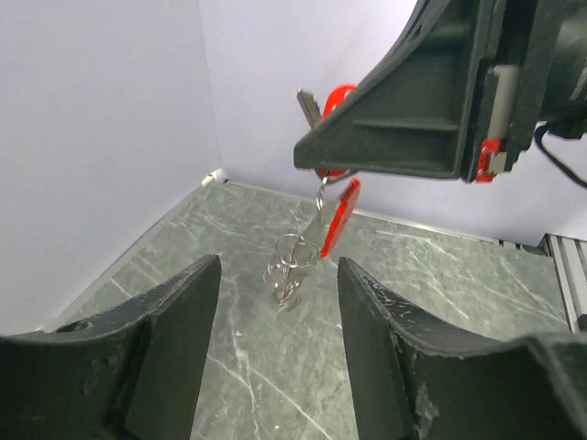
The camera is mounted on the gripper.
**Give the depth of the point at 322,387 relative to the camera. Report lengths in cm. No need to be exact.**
46 cm

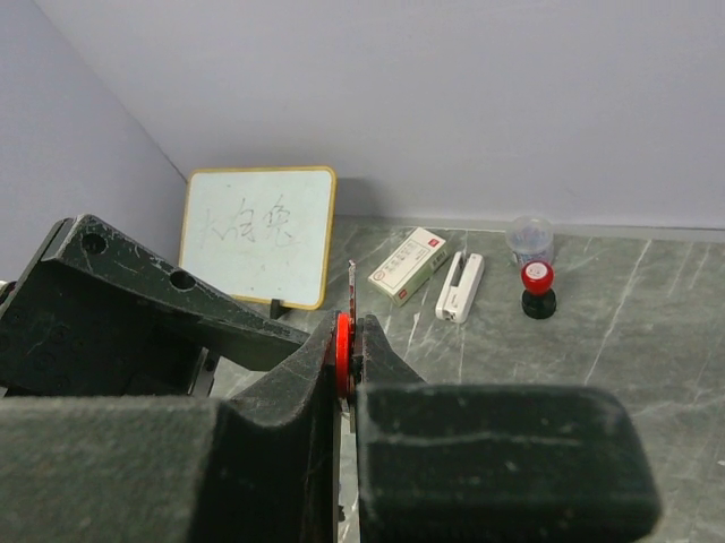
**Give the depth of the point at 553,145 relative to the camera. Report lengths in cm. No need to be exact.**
56 cm

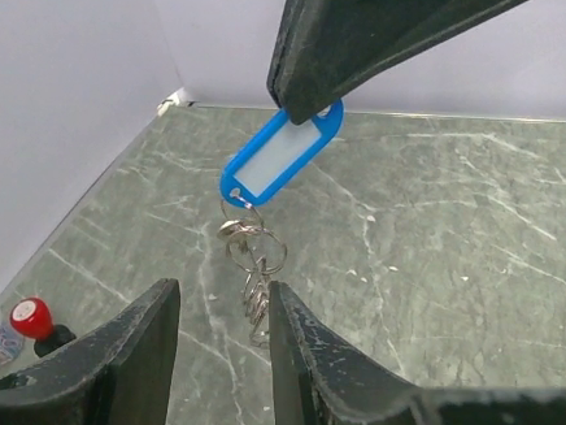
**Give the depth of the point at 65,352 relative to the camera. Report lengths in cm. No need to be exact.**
9 cm

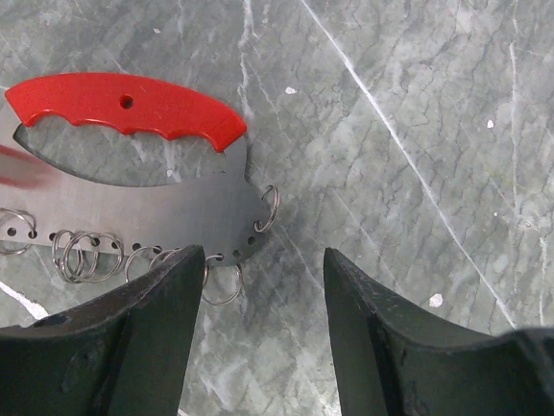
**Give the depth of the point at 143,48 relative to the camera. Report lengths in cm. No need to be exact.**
19 cm

